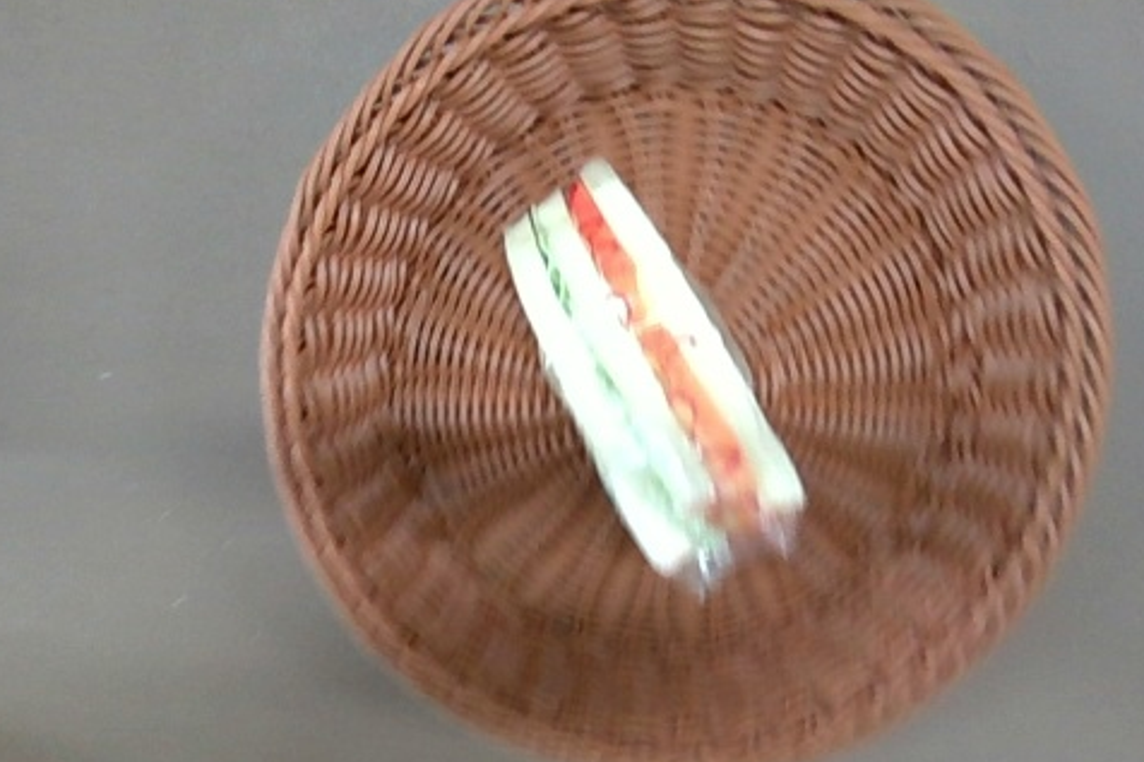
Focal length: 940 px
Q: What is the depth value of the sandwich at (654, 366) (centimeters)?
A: 27.6 cm
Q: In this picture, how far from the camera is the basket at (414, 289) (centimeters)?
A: 35.7 cm
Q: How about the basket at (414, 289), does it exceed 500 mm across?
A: no
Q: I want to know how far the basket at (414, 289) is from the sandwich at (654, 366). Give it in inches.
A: 4.9 in
